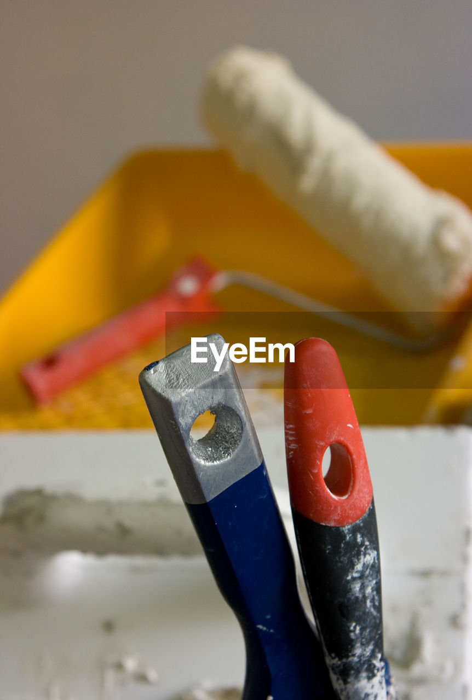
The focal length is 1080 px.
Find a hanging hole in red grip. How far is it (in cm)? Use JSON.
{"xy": [337, 470], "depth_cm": 31.1}
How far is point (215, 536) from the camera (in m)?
0.298
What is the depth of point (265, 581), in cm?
31.1
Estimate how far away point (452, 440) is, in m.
0.436
